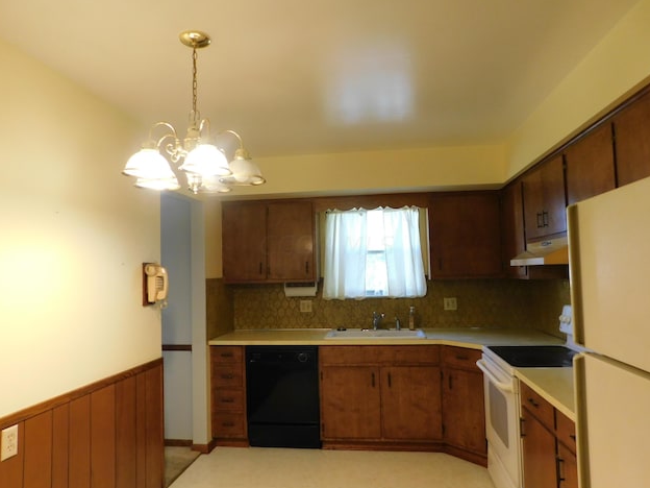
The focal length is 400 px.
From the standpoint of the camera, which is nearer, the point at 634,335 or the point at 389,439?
the point at 634,335

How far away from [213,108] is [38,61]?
0.87 meters

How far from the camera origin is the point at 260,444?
11.4ft

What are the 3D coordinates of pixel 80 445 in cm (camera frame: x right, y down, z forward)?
(-121, 100, 196)

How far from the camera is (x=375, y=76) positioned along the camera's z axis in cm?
208

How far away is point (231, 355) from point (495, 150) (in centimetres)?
290

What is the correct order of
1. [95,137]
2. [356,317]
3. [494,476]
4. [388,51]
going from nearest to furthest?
[388,51] < [95,137] < [494,476] < [356,317]

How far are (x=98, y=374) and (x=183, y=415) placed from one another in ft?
5.61

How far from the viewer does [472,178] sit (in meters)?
3.36

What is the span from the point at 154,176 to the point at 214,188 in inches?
12.8

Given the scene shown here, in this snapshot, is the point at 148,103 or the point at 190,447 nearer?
the point at 148,103

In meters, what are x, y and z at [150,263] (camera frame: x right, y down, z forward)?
(-1.15, 0.13, 2.61)

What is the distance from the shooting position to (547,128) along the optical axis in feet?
7.88

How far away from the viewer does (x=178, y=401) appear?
3.61 meters

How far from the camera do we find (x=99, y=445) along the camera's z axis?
2078 millimetres

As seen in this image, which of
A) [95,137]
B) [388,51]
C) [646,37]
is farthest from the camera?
[95,137]

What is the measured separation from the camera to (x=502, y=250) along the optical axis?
11.6 feet

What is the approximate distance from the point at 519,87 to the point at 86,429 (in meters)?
2.96

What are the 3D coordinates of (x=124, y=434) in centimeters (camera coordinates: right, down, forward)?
(-115, 109, 228)

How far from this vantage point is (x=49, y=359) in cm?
183

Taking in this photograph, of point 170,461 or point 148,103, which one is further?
point 170,461

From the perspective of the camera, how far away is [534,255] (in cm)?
244

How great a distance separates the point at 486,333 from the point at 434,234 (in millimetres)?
991
